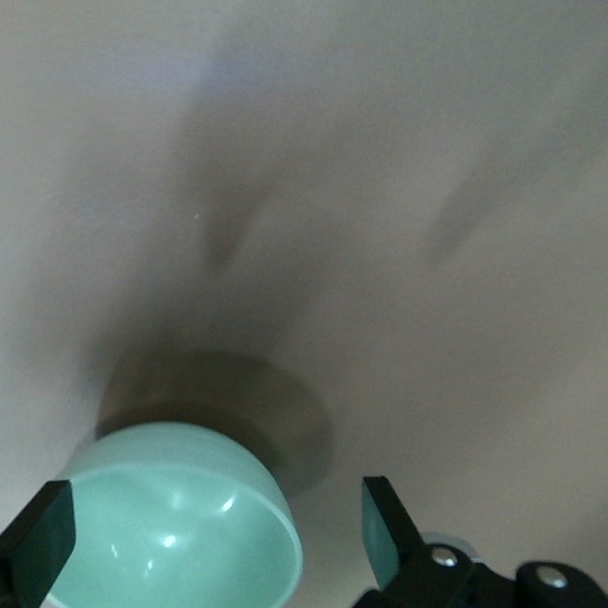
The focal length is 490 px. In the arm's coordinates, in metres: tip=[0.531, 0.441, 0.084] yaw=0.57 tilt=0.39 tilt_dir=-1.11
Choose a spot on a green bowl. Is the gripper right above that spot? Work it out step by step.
Green bowl: pixel (186, 526)
Spot straight below the gripper: (235, 346)
Gap right in the picture ≈ -0.026 m
Gap up in the picture ≈ -0.101 m
Picture right, in the arm's axes = (cos(yaw), sin(yaw)) = (cos(0.57), sin(0.57)) = (0.842, 0.540)
Picture up, in the arm's axes = (-sin(yaw), cos(yaw)) = (-0.540, 0.842)
Move = gap right × picture right + gap up × picture up = -0.026 × (0.842, 0.540) + (-0.101) × (-0.540, 0.842) = (0.033, -0.099) m
Goal = tip + move = (0.531, 0.441) + (0.033, -0.099) = (0.564, 0.342) m
Distance to move = √(0.033² + (-0.099)²) = 0.104 m
Lined up (within 0.02 m)? 0.104 ≥ 0.02, so no
